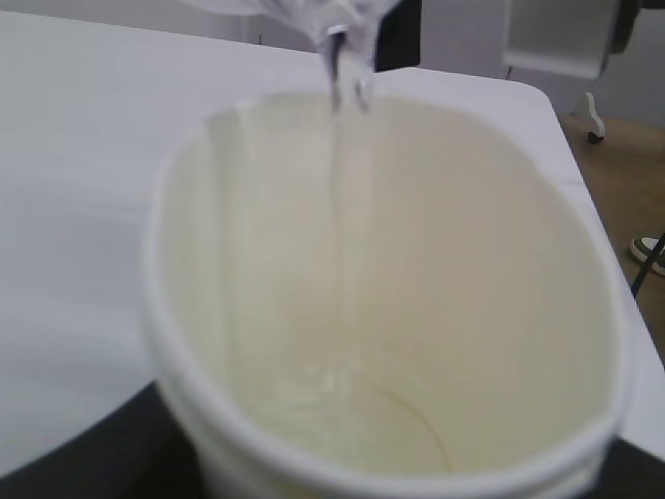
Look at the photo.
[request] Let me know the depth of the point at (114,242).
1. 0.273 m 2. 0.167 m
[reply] 1
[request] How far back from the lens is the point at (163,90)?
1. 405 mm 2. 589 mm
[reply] 1
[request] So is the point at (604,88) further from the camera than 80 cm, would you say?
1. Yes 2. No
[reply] 1
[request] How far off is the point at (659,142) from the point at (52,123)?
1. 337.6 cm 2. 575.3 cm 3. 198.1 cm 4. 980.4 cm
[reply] 3
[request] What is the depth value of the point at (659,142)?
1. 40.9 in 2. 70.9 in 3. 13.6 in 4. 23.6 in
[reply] 2
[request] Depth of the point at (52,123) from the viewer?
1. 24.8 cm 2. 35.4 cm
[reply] 2
